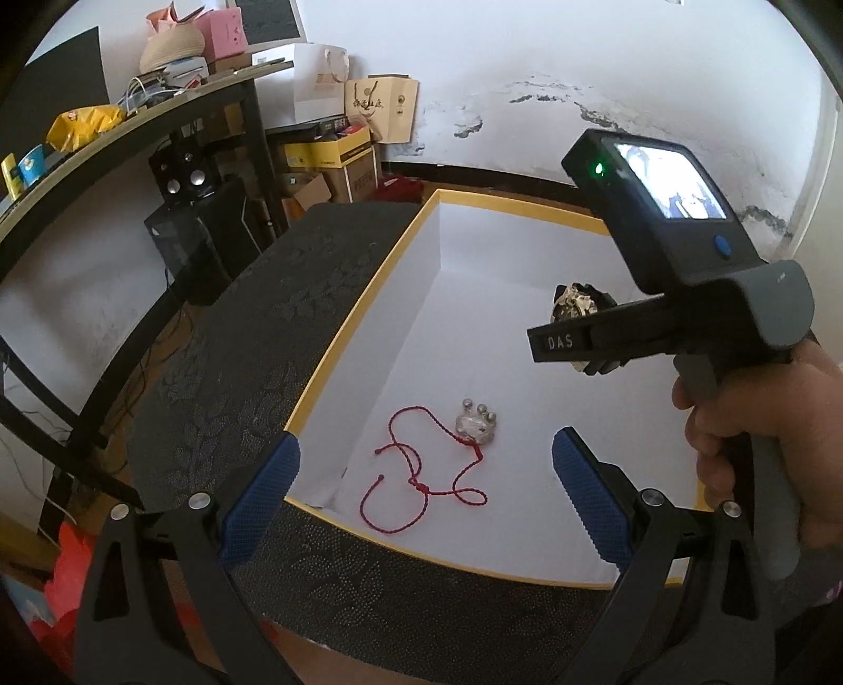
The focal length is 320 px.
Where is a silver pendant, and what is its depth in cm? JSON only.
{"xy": [478, 424], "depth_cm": 25.3}
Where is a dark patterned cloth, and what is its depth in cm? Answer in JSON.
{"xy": [399, 612], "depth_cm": 16.6}
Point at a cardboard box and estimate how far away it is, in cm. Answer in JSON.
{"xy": [326, 153], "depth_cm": 103.0}
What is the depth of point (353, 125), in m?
1.109
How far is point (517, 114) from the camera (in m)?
1.161
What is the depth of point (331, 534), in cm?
20.4
